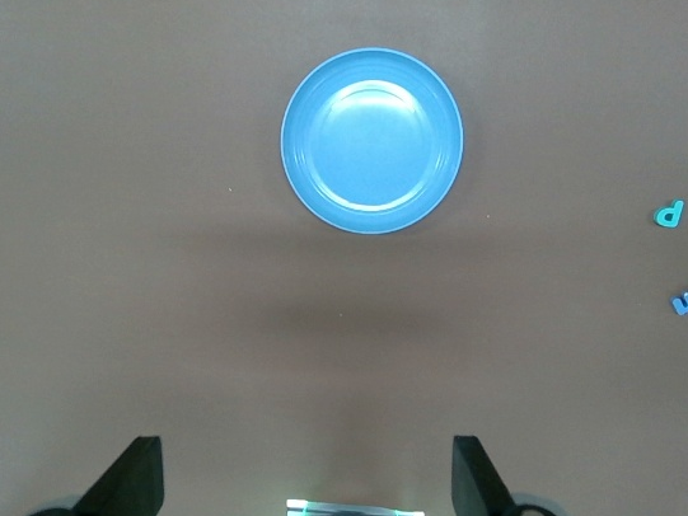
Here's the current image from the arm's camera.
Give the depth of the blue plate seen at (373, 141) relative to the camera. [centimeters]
55.2 centimeters
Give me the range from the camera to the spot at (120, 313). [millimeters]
622 millimeters
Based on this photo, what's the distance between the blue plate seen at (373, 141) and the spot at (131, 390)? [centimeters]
45.2 centimeters
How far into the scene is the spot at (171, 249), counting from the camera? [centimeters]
59.8 centimeters
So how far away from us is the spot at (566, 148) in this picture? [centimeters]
55.1 centimeters
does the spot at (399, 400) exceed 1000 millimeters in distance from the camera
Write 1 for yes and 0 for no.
0
